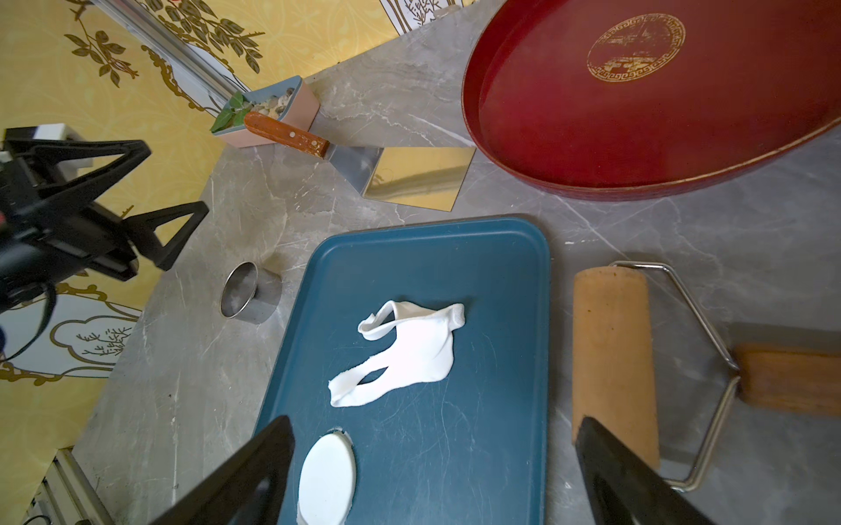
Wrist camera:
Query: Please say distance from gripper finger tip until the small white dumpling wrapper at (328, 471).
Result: 203 millimetres.
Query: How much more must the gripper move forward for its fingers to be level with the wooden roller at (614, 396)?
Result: 44 millimetres.
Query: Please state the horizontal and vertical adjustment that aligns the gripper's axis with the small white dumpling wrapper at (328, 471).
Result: Left: 85 millimetres, down: 165 millimetres.
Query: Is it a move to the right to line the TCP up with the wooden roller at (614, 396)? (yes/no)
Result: Yes.
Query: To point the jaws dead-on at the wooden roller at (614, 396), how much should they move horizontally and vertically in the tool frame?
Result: Right: 92 millimetres, down: 35 millimetres.
